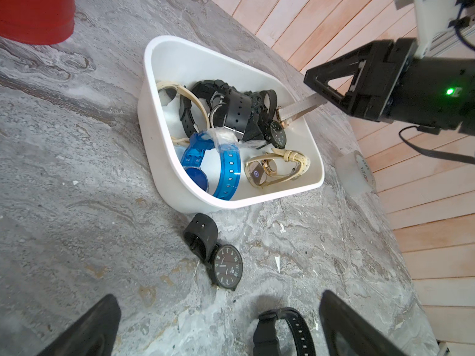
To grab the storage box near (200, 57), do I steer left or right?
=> Left
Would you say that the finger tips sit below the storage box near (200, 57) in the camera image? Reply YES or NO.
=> YES
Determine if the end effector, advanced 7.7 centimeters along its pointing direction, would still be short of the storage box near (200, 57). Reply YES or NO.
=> YES
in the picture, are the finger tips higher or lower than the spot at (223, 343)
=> Higher
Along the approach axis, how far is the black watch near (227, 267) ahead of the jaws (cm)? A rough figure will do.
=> Roughly 9 centimeters
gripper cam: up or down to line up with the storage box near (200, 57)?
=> Up
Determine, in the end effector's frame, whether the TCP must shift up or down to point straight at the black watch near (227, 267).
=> Down
